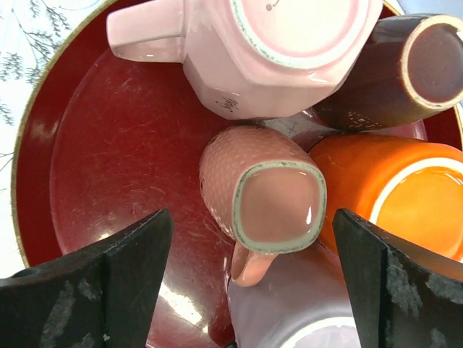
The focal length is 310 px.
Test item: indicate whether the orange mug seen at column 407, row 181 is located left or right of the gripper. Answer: right
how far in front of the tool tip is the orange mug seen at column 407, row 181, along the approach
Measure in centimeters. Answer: 1.4 cm
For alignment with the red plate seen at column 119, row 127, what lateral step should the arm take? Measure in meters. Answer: left by 0.087 m
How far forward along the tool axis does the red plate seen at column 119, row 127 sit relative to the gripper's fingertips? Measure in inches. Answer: 2.9 in
